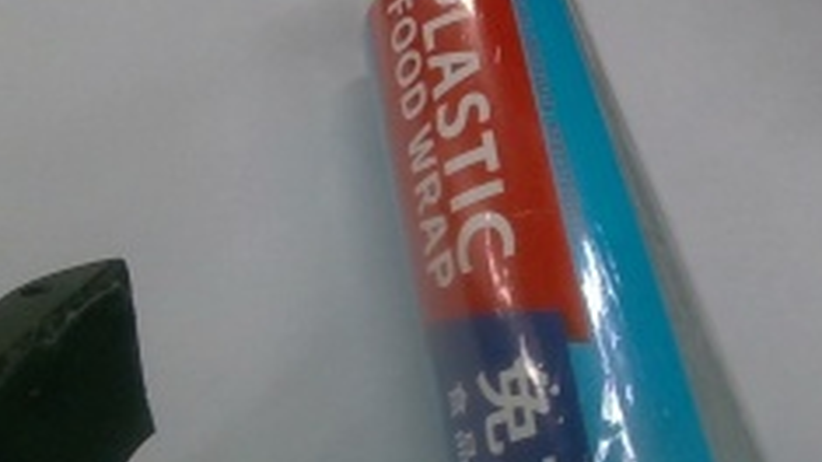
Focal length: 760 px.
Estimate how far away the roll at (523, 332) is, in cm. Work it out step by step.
Actual span: about 5.0 cm
Edge pixels: (434, 371), (676, 268)
Apparent span = sqrt((676 - 434)^2 + (371 - 268)^2) = 263 px
Distance from the camera = focal length * actual span / apparent span = 760 * 5.0 / 263 = 14.4 cm
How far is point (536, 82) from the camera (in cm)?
16.2
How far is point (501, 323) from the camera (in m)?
0.14
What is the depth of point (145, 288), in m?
0.18
